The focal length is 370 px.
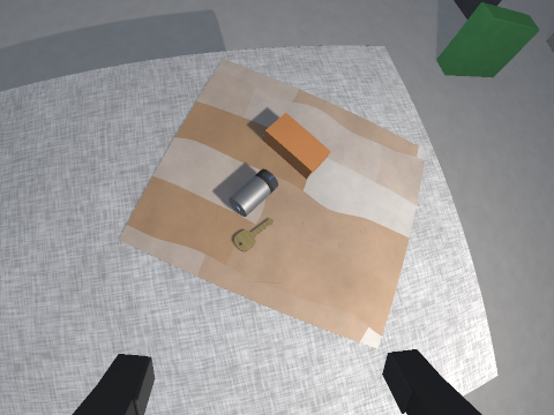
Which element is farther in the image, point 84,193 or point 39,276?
point 84,193

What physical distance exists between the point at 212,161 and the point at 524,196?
5.069 ft

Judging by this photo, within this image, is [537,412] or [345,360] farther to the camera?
[537,412]

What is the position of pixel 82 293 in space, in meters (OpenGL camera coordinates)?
(-0.197, -0.089, -0.328)

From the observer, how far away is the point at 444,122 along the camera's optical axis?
140.5cm

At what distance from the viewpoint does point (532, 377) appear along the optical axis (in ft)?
3.68

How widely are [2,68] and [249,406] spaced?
149.6cm

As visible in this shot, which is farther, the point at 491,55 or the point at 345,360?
the point at 491,55

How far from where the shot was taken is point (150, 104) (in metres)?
0.41

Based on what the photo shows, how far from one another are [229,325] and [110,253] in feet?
0.47

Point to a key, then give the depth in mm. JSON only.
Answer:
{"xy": [249, 236], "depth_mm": 381}

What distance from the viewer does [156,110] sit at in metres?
0.41

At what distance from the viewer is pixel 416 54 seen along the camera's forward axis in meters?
1.51

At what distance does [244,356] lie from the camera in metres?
0.34

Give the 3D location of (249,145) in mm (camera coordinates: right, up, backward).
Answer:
(-31, 72, -420)

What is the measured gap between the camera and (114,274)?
1.122 ft

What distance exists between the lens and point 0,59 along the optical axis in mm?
1092

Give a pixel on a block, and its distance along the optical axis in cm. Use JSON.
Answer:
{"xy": [296, 145], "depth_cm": 40.7}

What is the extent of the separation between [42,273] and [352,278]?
337 mm

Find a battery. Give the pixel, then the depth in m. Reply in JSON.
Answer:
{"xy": [253, 193], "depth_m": 0.373}
